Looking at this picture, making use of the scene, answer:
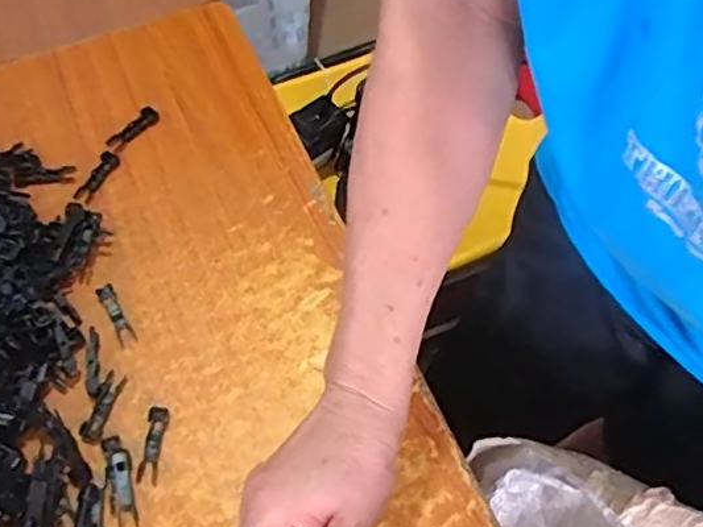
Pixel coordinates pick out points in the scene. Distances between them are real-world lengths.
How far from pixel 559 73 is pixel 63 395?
16.46 inches

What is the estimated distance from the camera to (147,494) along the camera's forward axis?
0.512 metres

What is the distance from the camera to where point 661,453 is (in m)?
0.616

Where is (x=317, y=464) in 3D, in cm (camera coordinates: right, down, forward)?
(-1.9, 10.0, 36.3)

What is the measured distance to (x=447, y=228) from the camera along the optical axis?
39.6cm

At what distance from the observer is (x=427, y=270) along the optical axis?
15.42 inches

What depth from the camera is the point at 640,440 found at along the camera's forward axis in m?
0.626

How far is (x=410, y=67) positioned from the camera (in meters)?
0.384

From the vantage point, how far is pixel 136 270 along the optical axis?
598 millimetres

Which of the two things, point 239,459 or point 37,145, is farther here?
point 37,145

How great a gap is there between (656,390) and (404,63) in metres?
0.381

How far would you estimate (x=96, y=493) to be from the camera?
50.1 cm

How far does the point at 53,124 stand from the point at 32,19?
150 millimetres

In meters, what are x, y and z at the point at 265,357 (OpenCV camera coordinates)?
(-0.070, 0.074, 0.570)

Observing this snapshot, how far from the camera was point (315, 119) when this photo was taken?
2.752 ft

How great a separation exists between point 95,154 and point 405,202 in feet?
1.223

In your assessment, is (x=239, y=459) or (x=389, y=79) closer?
(x=389, y=79)

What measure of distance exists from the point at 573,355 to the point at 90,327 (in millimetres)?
405

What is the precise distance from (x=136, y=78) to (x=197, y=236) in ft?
0.623

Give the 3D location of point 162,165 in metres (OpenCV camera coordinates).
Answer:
(-0.173, -0.088, 0.651)

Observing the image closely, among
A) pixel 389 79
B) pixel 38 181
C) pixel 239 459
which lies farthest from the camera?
pixel 38 181

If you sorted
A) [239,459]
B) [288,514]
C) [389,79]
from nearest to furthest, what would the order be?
[288,514] < [389,79] < [239,459]

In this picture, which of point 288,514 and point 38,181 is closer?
point 288,514
